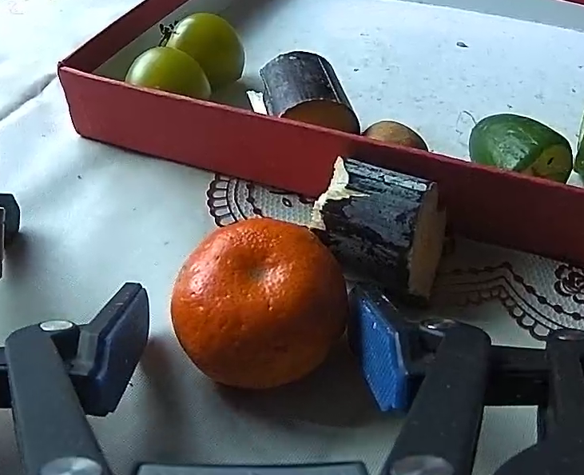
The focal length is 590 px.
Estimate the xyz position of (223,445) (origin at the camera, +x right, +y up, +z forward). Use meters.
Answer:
(-0.017, -0.053, 0.146)

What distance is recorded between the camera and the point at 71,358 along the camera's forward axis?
96 mm

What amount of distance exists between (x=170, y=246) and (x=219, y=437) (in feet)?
0.243

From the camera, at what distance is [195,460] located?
0.142m

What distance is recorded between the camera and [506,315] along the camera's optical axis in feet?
0.568

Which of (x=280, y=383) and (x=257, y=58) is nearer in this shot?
(x=280, y=383)

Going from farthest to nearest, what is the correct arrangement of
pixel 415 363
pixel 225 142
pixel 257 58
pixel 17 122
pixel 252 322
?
pixel 257 58, pixel 17 122, pixel 225 142, pixel 252 322, pixel 415 363

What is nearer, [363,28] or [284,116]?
[284,116]

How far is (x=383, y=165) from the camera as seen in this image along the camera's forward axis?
0.602 feet

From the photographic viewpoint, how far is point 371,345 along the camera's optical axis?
11.5 centimetres

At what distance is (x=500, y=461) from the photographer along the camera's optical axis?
136mm

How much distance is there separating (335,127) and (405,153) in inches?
1.30

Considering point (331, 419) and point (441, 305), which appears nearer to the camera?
point (331, 419)

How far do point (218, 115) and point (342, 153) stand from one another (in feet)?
0.146

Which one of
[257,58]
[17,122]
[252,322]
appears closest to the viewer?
[252,322]

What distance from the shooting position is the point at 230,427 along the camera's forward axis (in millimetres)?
150

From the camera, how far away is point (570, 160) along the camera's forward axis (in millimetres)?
189

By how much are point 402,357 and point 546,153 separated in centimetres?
11.6

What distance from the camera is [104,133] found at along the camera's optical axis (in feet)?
0.767

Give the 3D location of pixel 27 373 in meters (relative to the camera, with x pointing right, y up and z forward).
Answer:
(-0.039, -0.021, 0.081)

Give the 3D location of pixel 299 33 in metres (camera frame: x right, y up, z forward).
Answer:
(0.005, 0.106, 0.301)

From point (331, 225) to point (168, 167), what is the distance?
8.9 cm

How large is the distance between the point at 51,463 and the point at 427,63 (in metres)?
0.259
